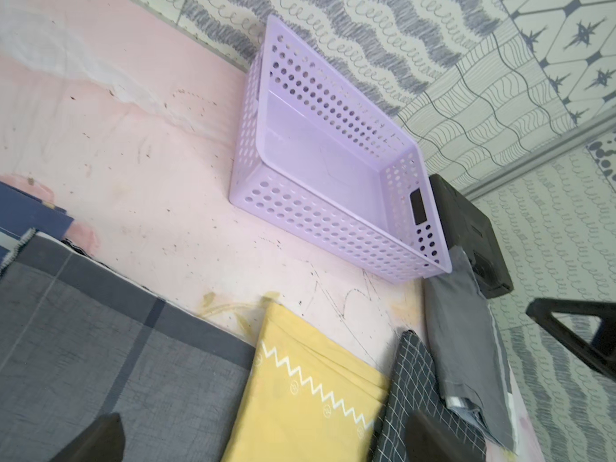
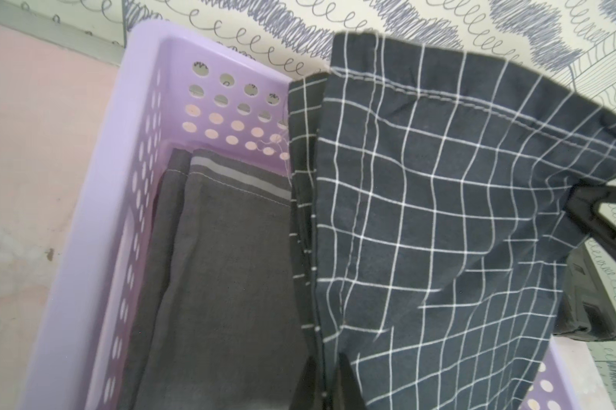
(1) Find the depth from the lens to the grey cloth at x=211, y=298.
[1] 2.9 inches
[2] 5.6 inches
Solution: [2]
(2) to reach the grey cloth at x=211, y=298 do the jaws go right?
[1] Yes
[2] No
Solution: [2]
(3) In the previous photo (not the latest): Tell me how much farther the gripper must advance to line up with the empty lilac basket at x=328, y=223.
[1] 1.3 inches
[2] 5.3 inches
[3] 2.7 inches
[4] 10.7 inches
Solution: [4]
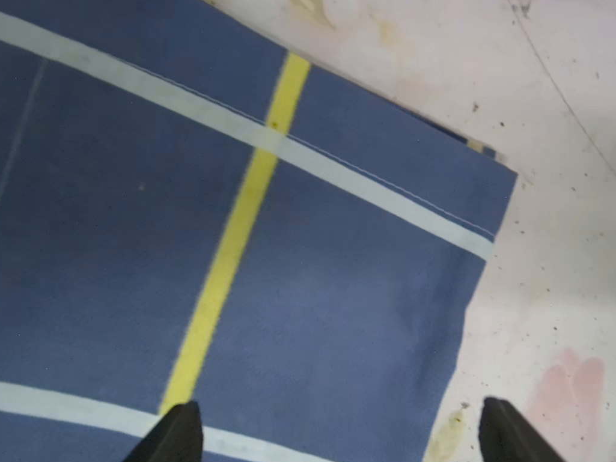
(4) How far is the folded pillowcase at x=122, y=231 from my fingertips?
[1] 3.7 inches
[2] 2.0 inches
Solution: [1]
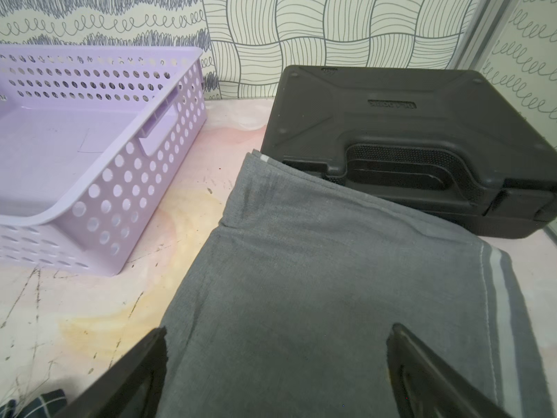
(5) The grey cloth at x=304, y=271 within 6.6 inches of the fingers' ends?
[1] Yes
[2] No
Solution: [1]
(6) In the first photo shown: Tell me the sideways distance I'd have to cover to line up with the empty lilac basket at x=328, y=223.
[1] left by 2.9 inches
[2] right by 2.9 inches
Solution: [2]
